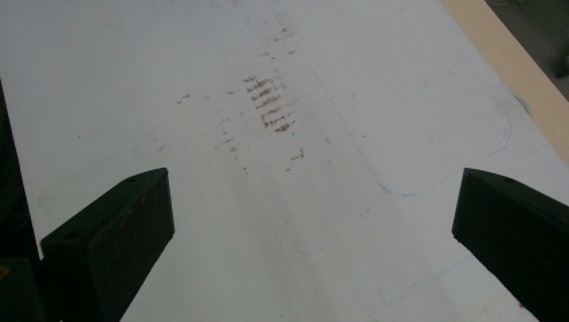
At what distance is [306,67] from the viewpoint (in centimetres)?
32.5

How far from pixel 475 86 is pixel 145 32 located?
0.381m

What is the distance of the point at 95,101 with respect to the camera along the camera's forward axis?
292 millimetres

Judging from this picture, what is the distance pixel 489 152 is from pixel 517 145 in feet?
0.118

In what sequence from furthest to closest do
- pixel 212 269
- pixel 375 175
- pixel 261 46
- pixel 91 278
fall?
pixel 261 46, pixel 375 175, pixel 212 269, pixel 91 278

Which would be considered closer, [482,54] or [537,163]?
[537,163]

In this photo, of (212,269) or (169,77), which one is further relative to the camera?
(169,77)

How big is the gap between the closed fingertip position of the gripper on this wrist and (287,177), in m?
0.170

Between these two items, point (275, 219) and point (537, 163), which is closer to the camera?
point (275, 219)

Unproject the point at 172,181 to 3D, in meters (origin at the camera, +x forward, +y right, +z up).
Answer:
(0.273, -0.104, -0.020)

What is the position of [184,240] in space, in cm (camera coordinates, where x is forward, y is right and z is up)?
(25.7, -8.8, -7.1)

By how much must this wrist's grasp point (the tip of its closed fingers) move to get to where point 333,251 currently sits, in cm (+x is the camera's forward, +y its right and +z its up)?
(15.2, 3.6, -7.6)

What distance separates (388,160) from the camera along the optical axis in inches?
11.69

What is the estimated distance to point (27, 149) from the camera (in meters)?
0.272

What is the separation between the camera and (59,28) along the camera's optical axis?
0.316 m

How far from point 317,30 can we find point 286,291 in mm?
285

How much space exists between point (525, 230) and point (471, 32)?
0.398 meters

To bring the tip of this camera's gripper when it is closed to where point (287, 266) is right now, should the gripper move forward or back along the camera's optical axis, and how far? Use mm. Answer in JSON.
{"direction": "forward", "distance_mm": 145}

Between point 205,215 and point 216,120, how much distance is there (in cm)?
9.6

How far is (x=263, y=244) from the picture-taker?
0.857 ft

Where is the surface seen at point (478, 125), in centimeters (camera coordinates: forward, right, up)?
(32.0, 21.4, 3.9)

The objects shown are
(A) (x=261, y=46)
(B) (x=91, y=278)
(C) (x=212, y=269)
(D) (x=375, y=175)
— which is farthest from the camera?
(A) (x=261, y=46)

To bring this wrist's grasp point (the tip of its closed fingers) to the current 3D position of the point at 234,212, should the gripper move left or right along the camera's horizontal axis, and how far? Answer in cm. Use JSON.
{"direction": "left", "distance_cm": 5.5}

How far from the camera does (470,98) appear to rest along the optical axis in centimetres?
33.0

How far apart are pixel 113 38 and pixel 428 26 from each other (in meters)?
0.370

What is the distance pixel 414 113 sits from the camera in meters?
0.317

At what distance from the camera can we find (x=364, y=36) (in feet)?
1.132
